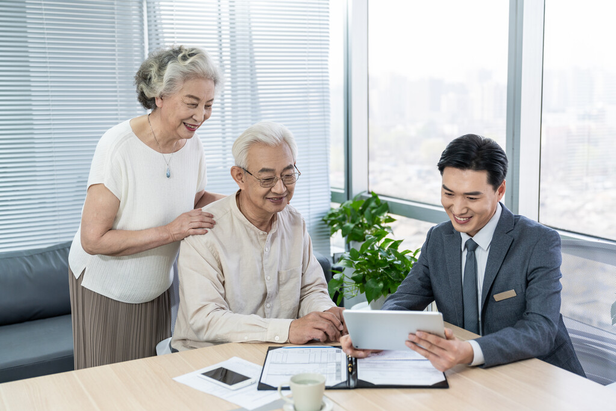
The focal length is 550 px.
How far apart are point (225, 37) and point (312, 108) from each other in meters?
0.79

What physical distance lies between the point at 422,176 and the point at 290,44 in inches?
52.4

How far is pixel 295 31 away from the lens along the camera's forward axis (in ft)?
12.7

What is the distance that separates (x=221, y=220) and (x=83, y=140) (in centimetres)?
175

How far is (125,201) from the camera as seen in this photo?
2.16 m

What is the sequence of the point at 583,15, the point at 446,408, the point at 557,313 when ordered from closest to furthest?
the point at 446,408
the point at 557,313
the point at 583,15

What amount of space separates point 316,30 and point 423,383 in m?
3.02

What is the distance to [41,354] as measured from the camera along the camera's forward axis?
9.05 ft

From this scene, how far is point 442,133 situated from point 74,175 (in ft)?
7.34

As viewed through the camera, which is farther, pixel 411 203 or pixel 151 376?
pixel 411 203

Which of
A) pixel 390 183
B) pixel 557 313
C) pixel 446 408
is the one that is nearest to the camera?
pixel 446 408

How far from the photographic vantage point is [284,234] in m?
2.14

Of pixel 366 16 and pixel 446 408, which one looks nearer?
pixel 446 408

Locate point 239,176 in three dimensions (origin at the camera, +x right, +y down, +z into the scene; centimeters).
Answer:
(-25, -11, 202)

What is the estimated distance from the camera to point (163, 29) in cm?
347

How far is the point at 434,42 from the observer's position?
10.8 ft

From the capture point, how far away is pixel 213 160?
12.2 ft

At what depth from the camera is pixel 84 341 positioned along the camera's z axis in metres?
2.31

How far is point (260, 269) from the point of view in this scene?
6.71 ft

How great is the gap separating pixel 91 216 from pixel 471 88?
208 cm

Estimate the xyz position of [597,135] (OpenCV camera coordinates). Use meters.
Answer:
(1.26, -0.30, 2.41)

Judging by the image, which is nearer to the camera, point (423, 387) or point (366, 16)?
point (423, 387)

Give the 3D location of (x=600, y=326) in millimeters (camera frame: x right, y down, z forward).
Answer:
(981, 405, 1854)
